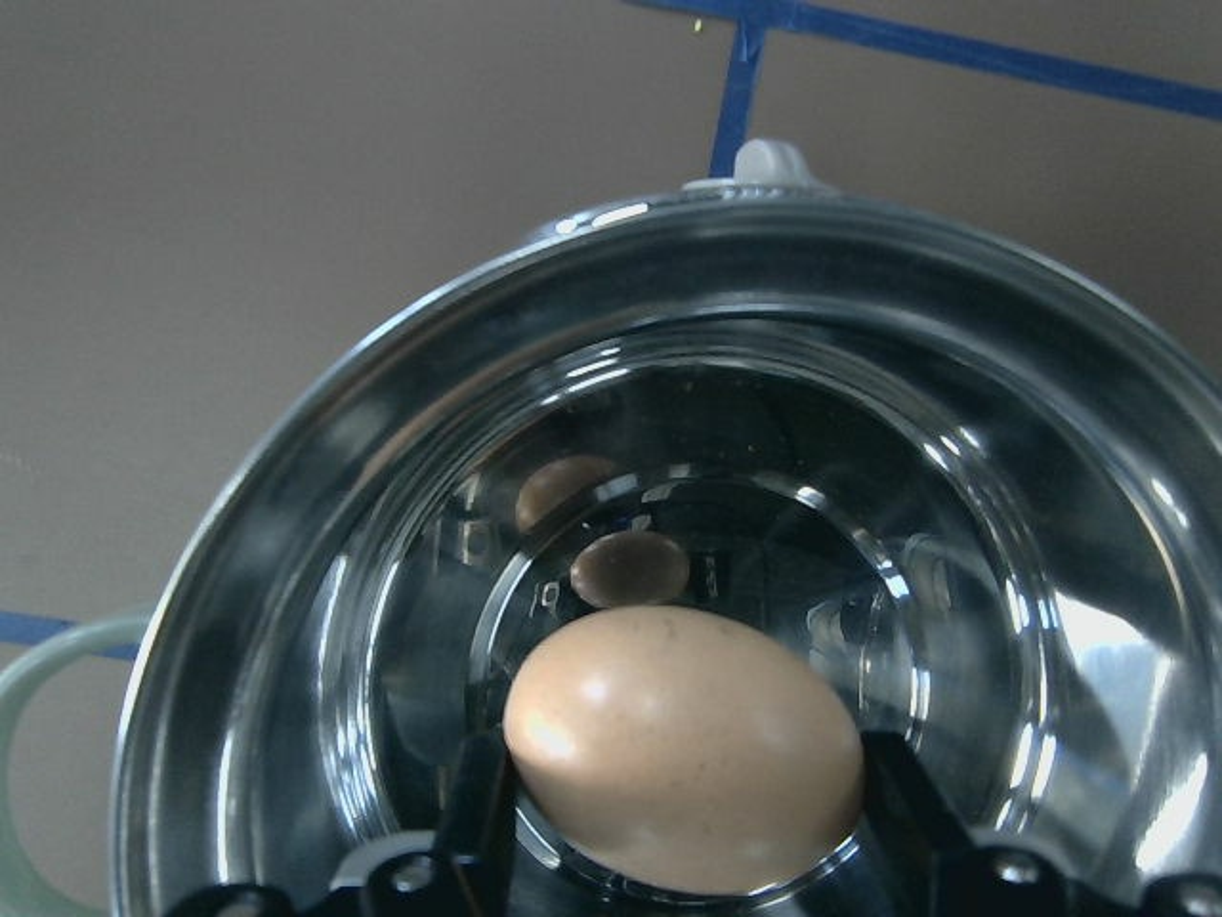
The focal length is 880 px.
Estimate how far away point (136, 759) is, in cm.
16.1
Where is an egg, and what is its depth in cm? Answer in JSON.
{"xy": [676, 744], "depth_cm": 14.2}
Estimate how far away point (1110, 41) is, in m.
0.30
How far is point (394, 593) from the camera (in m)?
0.21
